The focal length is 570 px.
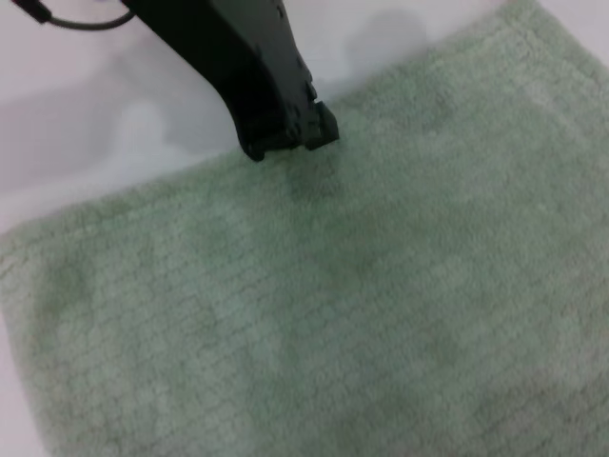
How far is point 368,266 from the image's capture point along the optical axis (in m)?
0.30

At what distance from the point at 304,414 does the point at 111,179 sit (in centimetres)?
16.1

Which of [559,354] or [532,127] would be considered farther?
[532,127]

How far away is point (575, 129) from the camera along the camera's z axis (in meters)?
0.34

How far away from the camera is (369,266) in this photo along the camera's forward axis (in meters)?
0.30

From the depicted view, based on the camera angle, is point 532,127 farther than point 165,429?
Yes

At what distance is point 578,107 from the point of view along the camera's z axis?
346mm

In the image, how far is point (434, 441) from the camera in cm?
26.8

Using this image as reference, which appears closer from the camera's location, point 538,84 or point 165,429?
point 165,429

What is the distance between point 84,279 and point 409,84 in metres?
0.21

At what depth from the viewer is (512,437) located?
0.27 m

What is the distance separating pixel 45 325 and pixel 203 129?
0.13m

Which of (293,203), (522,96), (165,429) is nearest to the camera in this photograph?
(165,429)

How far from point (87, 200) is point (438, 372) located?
199 mm

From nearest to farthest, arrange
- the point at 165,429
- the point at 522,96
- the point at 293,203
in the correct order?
the point at 165,429 → the point at 293,203 → the point at 522,96

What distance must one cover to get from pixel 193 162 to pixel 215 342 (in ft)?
0.34

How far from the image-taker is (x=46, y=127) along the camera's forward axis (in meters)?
0.33

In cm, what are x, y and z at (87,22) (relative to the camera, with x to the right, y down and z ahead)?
(-13.7, -12.7, 35.6)

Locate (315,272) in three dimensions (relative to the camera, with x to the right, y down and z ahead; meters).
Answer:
(0.002, 0.022, 0.297)

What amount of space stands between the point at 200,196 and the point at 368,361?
0.408ft

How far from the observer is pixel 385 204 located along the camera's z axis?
0.32m

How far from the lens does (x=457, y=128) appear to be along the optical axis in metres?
0.34

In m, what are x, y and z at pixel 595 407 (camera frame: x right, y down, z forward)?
(0.135, 0.085, 0.277)
